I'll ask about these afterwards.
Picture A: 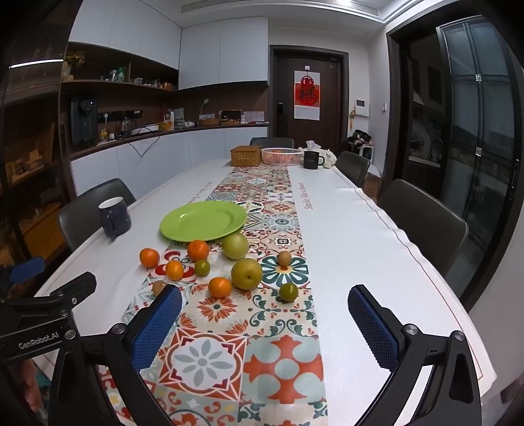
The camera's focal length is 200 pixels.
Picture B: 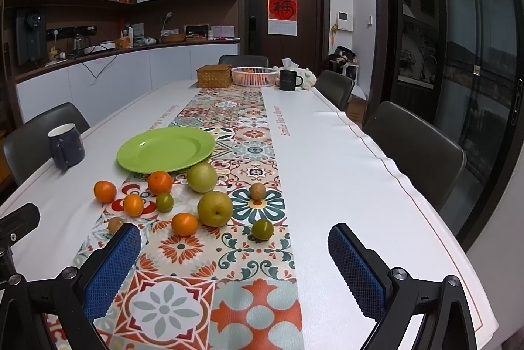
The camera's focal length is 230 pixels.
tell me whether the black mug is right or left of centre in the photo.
Left
